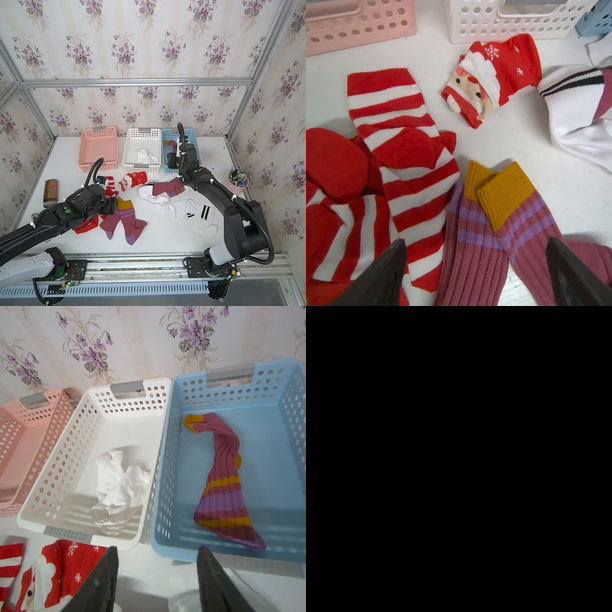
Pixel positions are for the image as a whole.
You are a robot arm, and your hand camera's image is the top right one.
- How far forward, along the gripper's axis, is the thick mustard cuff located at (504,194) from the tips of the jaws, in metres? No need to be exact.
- 0.09 metres
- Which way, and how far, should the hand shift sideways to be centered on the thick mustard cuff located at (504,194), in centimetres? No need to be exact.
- 3 centimetres to the right
